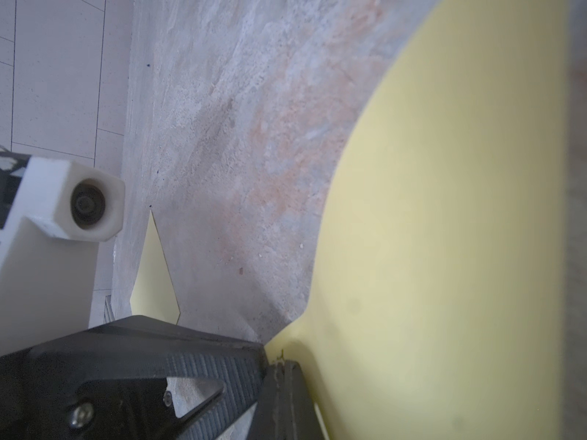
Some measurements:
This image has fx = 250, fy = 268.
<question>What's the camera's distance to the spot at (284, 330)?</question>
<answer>Roughly 0.102 m.</answer>
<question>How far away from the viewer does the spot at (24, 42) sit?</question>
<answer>Roughly 0.451 m from the viewpoint.</answer>
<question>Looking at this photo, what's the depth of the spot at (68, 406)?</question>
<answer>Roughly 0.086 m.</answer>
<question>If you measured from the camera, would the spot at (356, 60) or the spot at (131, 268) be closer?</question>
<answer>The spot at (356, 60) is the nearer one.</answer>
